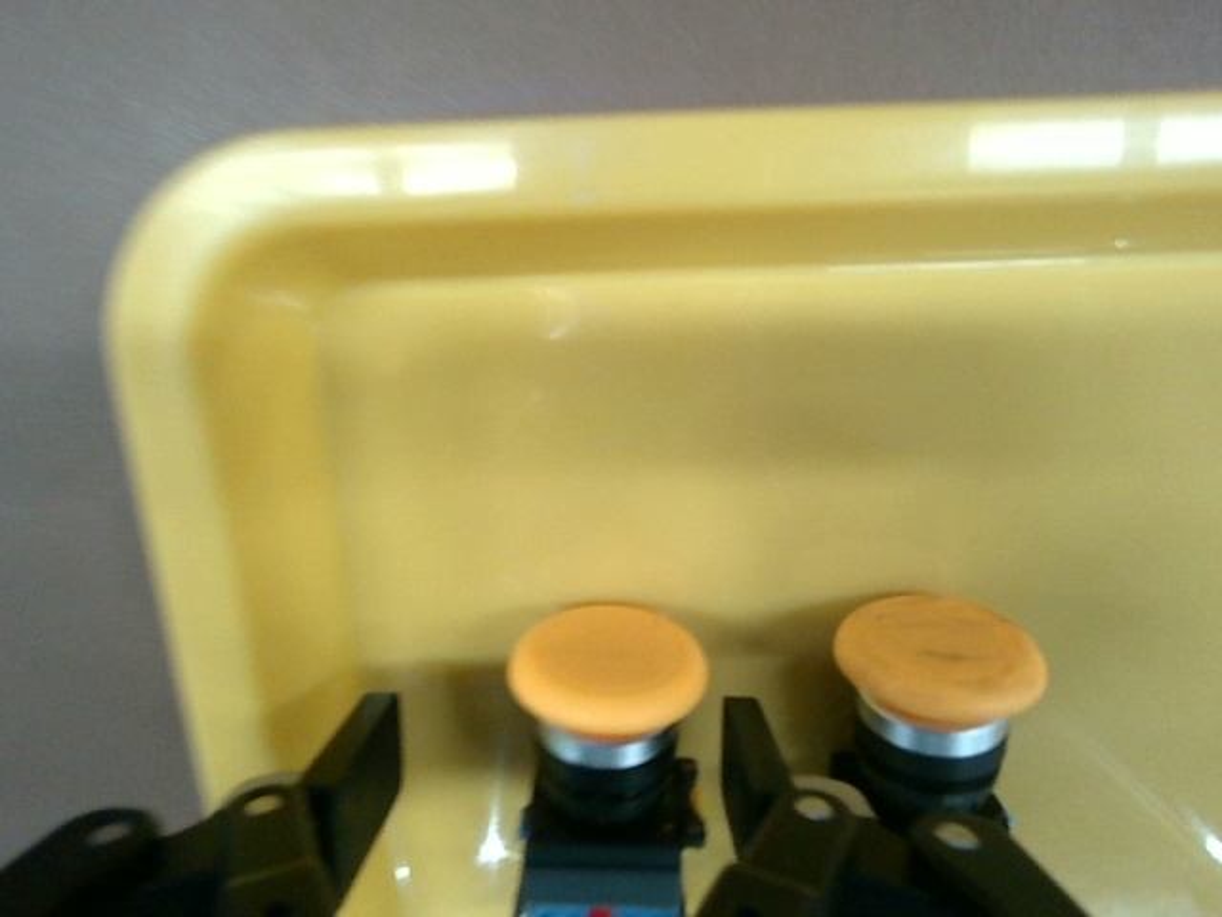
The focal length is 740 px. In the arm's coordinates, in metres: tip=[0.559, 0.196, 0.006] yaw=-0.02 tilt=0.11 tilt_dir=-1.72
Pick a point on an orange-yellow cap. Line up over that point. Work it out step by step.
Orange-yellow cap: at (608, 673)
Spot straight below the gripper: (567, 730)
Error right in the image: about 0.010 m
Error up in the image: about 0.022 m
Image right, in the arm's axes = (cos(yaw), sin(yaw)) = (cos(-0.02), sin(-0.02)) = (1.000, -0.020)
Image up, in the arm's axes = (-sin(yaw), cos(yaw)) = (0.020, 1.000)
Move = error right * image right + error up * image up = 0.010 * (1.000, -0.020) + 0.022 * (0.020, 1.000) = (0.010, 0.022) m
Goal = tip + move = (0.559, 0.196) + (0.010, 0.022) = (0.569, 0.218) m
Distance to move = sqrt(0.010^2 + 0.022^2) = 0.024 m
Lined up to begin with (within 0.02 m)? 0.024 >= 0.02, so no
